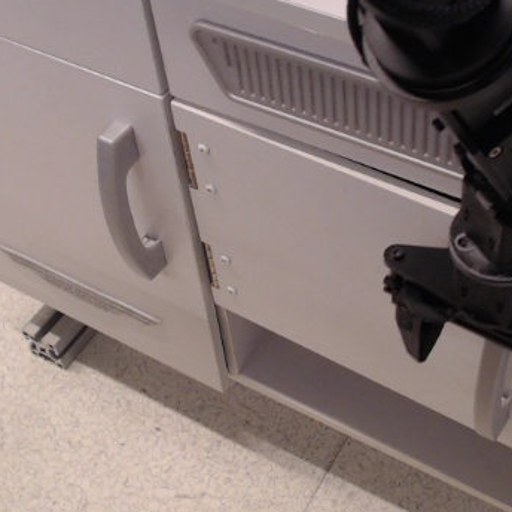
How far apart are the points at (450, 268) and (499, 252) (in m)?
0.068
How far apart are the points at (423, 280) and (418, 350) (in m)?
0.052
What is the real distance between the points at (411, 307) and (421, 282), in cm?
1.6
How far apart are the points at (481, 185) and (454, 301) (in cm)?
7.6
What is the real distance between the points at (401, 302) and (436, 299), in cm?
1.7
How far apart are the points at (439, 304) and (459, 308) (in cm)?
2.3
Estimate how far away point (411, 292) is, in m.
0.416
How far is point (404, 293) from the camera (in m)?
0.416
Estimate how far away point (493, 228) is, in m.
0.335
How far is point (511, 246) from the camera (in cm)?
33.5
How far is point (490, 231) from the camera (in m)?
0.338
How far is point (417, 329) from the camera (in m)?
0.422
